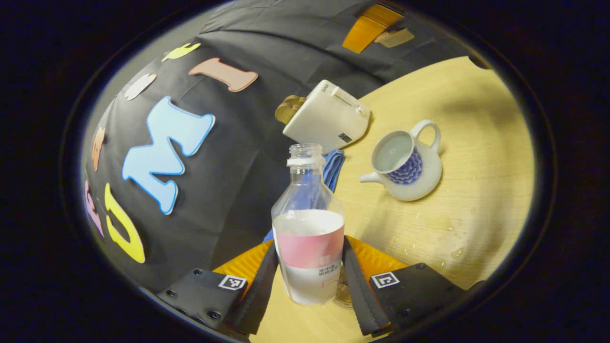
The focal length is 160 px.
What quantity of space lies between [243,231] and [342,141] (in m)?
0.425

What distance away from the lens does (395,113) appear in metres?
0.294

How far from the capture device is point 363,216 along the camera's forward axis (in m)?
0.238

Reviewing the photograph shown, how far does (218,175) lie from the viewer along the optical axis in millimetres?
404

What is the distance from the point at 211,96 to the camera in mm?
386

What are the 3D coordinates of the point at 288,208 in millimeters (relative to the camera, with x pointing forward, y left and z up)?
(107, 12, -27)

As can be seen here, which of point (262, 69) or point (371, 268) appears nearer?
point (371, 268)

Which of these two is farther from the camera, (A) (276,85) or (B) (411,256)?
(A) (276,85)

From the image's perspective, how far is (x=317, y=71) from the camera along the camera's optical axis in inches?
20.69

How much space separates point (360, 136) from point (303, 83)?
0.370 meters

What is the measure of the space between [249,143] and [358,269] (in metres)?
0.454

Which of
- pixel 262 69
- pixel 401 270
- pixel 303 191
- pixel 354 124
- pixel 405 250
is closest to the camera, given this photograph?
pixel 401 270

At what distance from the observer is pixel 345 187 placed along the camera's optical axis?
0.333m

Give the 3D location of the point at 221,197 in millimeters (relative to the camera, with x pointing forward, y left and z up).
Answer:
(405, 252, -75)

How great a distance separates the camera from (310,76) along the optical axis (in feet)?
1.688

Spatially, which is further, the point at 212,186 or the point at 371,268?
the point at 212,186

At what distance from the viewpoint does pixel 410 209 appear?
168mm

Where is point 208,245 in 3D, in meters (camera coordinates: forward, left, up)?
(0.378, 0.319, -0.264)

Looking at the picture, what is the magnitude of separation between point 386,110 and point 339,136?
162 millimetres

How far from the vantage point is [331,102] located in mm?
293

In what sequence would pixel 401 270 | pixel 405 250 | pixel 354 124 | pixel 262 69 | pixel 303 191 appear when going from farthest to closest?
pixel 262 69 > pixel 354 124 > pixel 405 250 > pixel 303 191 > pixel 401 270

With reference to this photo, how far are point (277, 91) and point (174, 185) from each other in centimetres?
50.3

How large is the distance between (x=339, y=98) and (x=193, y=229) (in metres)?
0.593
